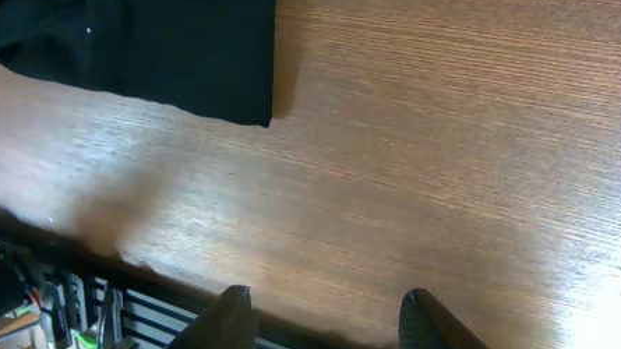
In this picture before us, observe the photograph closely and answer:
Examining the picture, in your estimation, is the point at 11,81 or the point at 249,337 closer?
the point at 249,337

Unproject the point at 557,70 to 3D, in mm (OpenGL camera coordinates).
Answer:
(143, 60, -252)

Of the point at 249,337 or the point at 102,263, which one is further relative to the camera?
the point at 102,263

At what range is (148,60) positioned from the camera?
0.33 meters

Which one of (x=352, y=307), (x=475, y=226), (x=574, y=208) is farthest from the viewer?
(x=352, y=307)

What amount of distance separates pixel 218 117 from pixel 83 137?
0.547 feet

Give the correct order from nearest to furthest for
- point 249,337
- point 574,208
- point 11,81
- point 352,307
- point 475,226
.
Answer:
1. point 249,337
2. point 574,208
3. point 475,226
4. point 352,307
5. point 11,81

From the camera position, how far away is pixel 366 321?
36.0 centimetres

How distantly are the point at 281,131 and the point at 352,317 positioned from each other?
0.515 feet

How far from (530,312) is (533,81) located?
0.508 feet

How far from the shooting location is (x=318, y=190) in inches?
13.38

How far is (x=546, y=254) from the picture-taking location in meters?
0.29

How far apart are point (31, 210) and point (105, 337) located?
6.20 inches

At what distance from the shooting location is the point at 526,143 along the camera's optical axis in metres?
0.27

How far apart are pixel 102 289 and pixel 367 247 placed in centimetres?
27.1

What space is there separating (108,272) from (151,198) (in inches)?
4.02

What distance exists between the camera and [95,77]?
1.116ft

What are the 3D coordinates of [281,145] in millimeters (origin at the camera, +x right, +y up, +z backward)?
(-22, 22, -341)

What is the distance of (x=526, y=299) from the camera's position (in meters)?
0.30

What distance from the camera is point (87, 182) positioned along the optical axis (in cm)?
43.8

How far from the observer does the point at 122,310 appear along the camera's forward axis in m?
0.44

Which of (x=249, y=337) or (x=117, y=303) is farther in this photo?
(x=117, y=303)

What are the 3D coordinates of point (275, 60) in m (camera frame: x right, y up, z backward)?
(-0.025, 0.081, -0.320)
